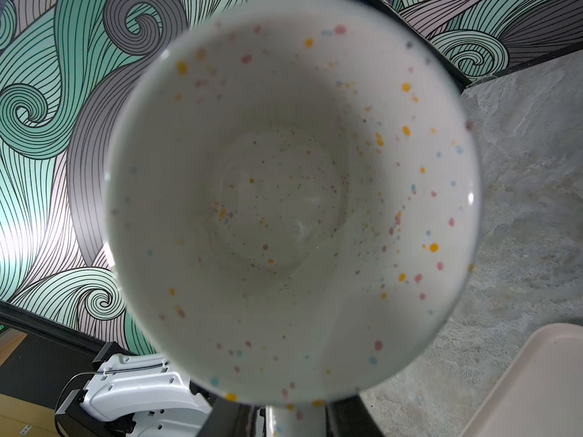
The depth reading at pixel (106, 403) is 31.4 centimeters.
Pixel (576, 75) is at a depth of 37.7 centimeters.
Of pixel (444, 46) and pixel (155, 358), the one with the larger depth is pixel (444, 46).
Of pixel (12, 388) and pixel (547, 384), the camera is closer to pixel (547, 384).
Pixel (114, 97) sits 54.9 centimeters from the camera.
